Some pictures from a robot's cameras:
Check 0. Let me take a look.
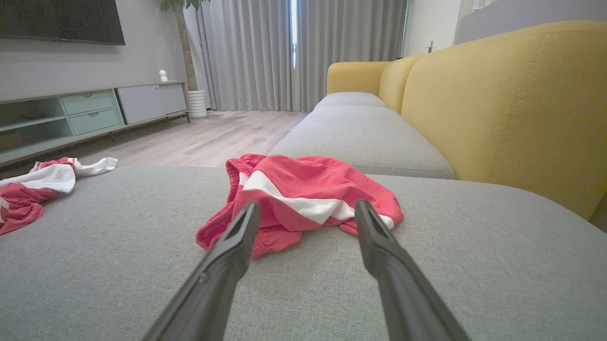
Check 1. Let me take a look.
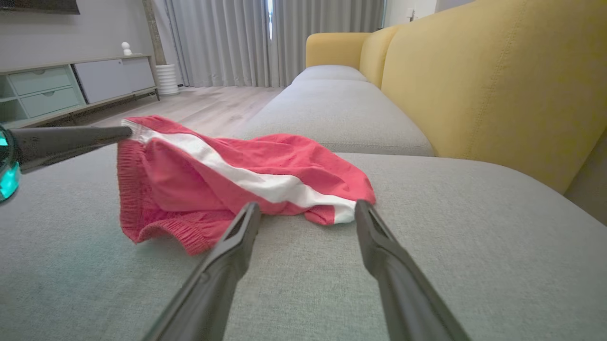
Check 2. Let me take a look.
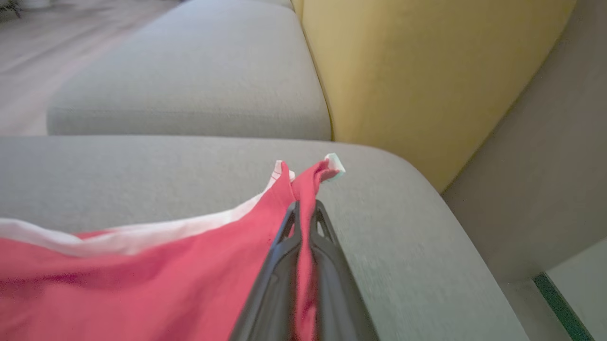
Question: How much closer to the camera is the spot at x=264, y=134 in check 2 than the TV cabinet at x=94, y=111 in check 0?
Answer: 139 cm

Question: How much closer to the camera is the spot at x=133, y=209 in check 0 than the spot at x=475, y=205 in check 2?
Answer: 19 cm

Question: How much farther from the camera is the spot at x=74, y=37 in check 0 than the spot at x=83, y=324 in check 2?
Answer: 169 cm

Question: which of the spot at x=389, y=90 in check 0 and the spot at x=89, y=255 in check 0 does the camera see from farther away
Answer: the spot at x=389, y=90 in check 0

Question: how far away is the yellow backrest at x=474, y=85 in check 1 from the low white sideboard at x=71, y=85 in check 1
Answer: 261 cm

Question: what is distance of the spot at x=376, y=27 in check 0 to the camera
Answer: 311 cm

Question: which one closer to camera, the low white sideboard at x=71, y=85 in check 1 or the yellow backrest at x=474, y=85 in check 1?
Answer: the yellow backrest

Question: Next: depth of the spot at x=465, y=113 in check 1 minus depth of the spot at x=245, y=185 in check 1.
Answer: 31 cm

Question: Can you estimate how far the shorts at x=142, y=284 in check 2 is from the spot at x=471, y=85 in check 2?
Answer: 50 cm

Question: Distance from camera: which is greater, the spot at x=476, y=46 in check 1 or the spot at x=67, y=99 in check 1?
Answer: the spot at x=67, y=99 in check 1

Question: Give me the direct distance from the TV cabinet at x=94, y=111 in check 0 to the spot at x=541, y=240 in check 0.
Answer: 262 cm

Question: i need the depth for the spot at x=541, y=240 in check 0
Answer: 28 cm

